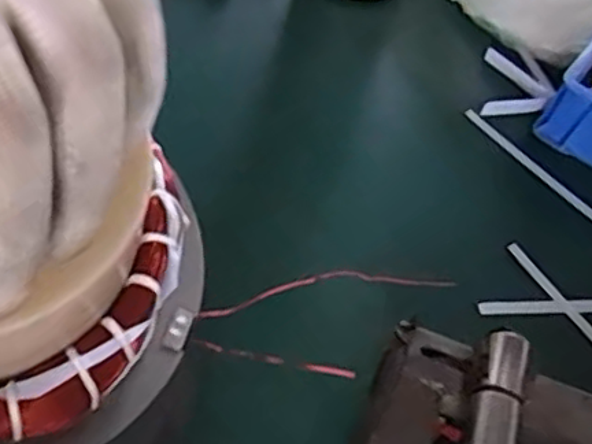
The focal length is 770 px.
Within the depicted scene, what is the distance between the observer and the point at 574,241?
0.51 meters

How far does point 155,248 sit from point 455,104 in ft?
1.22

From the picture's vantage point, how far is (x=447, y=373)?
1.346ft

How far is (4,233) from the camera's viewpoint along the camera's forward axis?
15.1cm

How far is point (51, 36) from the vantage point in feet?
0.51

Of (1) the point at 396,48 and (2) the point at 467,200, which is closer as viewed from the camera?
(2) the point at 467,200

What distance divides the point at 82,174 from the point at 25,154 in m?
0.02

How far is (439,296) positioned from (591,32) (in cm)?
22.8

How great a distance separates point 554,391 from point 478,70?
0.26 meters

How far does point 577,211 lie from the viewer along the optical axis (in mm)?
522

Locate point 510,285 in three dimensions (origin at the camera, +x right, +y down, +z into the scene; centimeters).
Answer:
(12.4, 3.7, 48.3)

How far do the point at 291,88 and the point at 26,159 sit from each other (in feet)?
1.41

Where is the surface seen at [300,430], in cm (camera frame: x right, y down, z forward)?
(0.0, 10.4, 39.4)

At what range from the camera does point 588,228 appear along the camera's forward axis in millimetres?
515

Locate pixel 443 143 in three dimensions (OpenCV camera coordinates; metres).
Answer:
(0.098, -0.055, 0.548)

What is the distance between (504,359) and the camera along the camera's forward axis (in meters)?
0.40

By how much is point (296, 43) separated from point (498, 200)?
186 mm

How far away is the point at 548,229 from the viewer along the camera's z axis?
1.671 ft

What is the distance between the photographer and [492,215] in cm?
51.2
